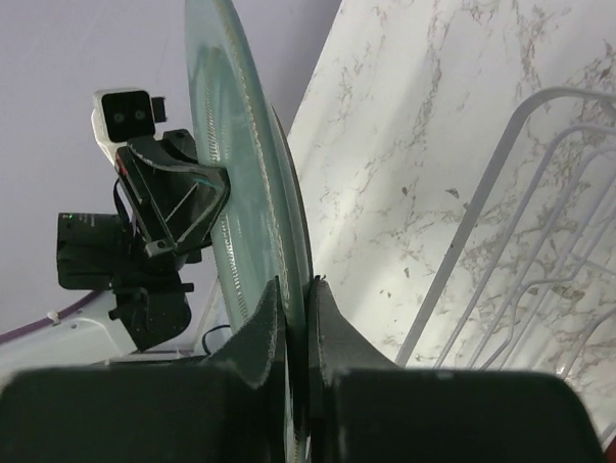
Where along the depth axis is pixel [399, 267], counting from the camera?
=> 16.3 inches.
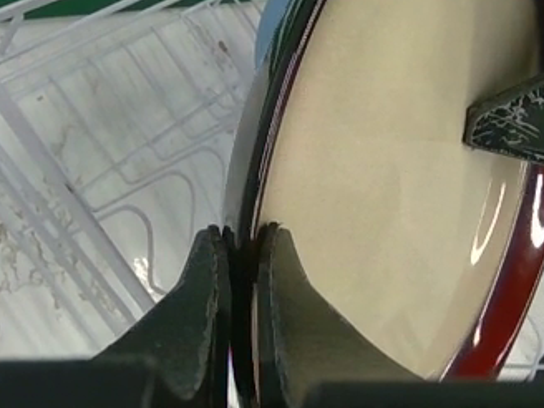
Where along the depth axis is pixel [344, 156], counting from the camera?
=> 6.8 inches.
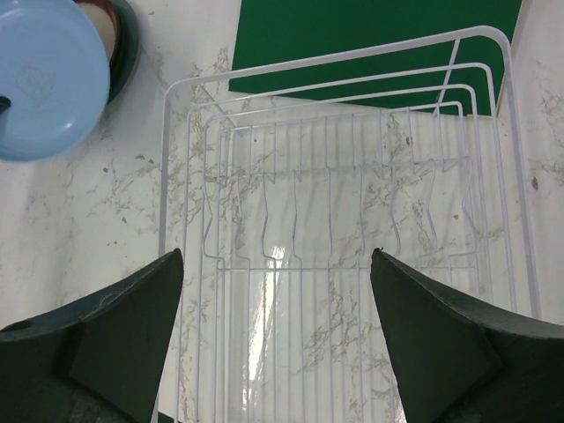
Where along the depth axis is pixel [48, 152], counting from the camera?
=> 16.6 inches.
